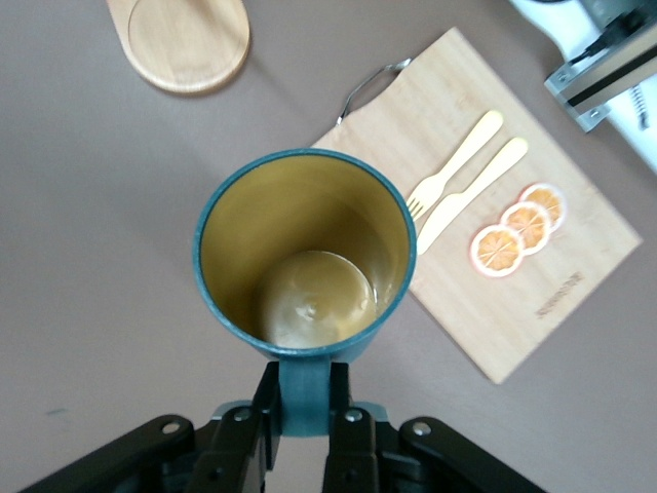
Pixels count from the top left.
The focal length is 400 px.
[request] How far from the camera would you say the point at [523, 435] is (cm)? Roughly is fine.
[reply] ~45 centimeters
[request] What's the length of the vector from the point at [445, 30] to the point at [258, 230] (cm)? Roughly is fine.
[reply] ~42 centimeters
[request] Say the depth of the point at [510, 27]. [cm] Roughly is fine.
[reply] ~47 centimeters
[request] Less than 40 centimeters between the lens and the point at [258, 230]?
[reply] yes
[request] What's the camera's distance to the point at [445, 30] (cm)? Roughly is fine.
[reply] ~47 centimeters
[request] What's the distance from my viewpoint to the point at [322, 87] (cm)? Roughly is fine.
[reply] ~45 centimeters
